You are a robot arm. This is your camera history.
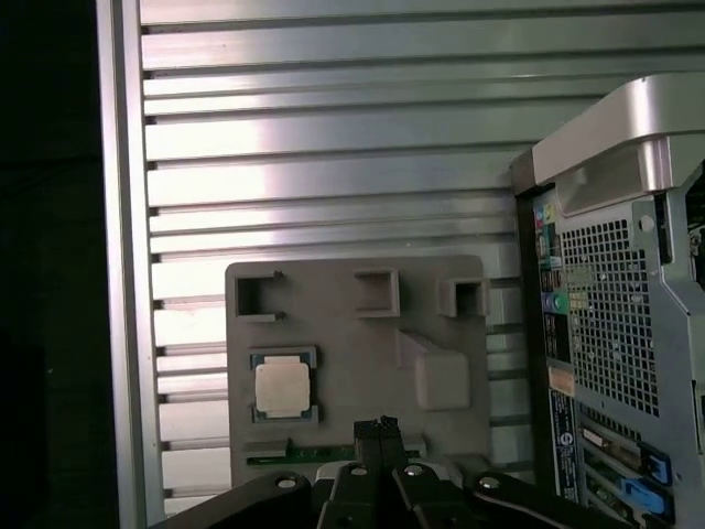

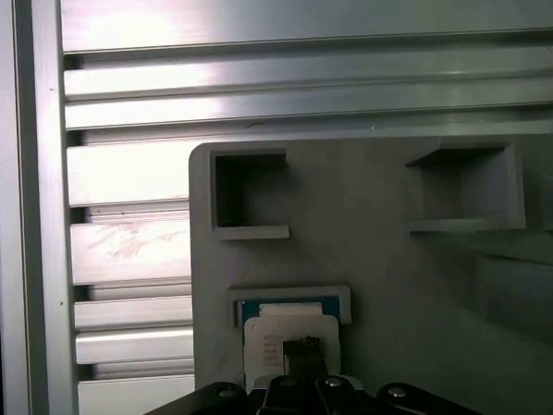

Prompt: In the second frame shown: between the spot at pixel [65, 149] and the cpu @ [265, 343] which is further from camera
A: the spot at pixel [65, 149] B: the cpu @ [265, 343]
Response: A: the spot at pixel [65, 149]

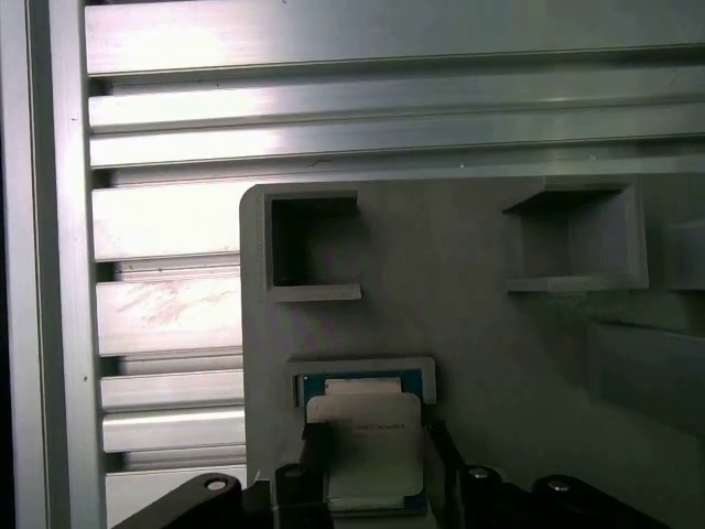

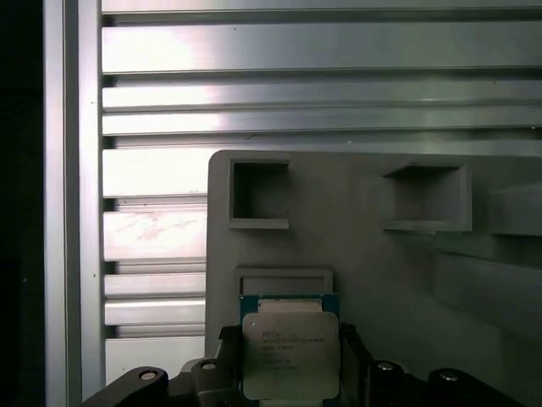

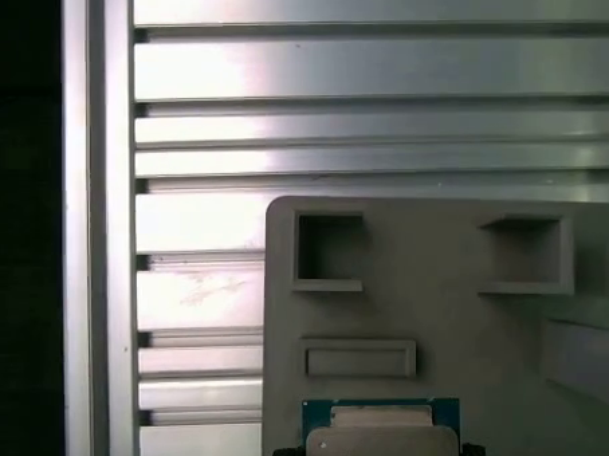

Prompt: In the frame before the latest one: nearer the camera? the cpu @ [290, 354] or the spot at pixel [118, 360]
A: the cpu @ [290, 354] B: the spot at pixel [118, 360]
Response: A: the cpu @ [290, 354]

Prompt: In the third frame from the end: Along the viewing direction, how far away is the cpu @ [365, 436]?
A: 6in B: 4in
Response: A: 6in

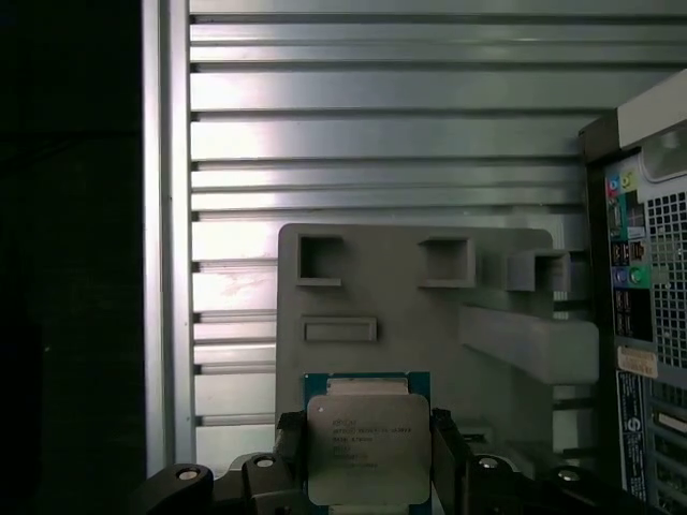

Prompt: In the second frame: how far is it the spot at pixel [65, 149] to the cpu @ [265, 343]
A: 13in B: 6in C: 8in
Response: B: 6in

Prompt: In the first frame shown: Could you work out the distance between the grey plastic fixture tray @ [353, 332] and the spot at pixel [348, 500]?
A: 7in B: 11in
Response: B: 11in

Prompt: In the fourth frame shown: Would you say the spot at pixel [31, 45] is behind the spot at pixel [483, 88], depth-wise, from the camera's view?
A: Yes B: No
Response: A: Yes

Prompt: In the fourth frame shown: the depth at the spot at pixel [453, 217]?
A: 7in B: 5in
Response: A: 7in

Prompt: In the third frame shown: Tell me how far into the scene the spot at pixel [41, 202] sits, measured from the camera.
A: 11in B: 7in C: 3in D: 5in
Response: B: 7in

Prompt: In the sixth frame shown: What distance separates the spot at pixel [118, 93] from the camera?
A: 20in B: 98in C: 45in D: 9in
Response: C: 45in

